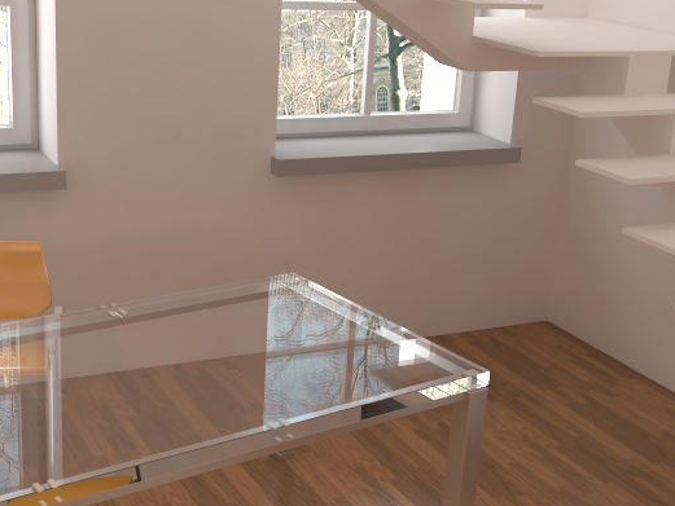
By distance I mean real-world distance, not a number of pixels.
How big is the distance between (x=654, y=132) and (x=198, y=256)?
2063mm

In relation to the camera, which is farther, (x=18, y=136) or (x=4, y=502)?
(x=18, y=136)

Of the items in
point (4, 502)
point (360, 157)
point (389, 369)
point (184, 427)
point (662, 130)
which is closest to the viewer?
point (4, 502)

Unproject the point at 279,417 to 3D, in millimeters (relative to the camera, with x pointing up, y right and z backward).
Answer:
(-462, -164, -3219)

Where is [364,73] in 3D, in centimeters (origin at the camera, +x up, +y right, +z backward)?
(90, 14, -574)

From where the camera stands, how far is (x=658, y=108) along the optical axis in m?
4.36

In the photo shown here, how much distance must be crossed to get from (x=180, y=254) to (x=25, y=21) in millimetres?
1200

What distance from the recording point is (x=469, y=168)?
5.76 meters

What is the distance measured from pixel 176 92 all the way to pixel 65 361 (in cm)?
177

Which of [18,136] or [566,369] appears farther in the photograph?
[566,369]

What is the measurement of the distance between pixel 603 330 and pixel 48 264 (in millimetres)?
2794

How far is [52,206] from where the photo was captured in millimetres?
4838

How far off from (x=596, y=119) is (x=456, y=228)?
2.92 ft

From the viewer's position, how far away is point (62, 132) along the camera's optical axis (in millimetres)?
4767

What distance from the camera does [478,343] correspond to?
19.4 ft

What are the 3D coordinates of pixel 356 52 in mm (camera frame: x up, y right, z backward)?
(1331, 129, -7650)

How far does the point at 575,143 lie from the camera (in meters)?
5.96

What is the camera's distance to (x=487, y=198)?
586cm

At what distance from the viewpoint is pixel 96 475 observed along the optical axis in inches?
112

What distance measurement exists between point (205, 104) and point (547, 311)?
2.34 m

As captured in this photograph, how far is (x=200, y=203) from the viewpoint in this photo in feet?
16.9

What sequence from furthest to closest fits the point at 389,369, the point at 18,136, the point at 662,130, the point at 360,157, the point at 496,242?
the point at 496,242 > the point at 360,157 > the point at 18,136 > the point at 662,130 > the point at 389,369

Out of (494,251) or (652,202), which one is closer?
(652,202)
